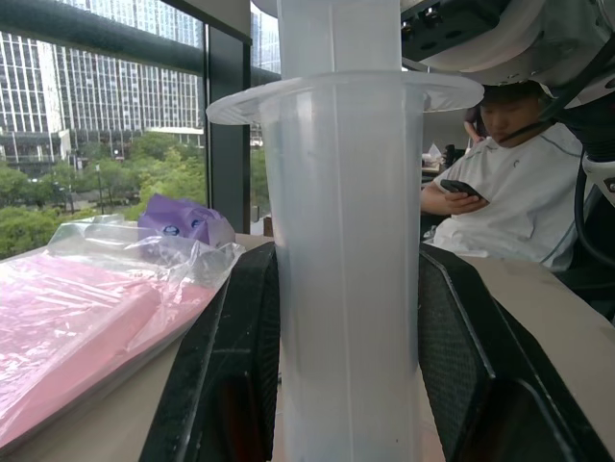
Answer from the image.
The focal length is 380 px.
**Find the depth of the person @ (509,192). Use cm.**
94.3

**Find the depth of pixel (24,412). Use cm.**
20.7

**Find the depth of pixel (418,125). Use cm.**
8.3

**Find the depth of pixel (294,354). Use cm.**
9.0

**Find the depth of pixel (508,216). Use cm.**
93.7

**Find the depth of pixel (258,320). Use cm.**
6.6

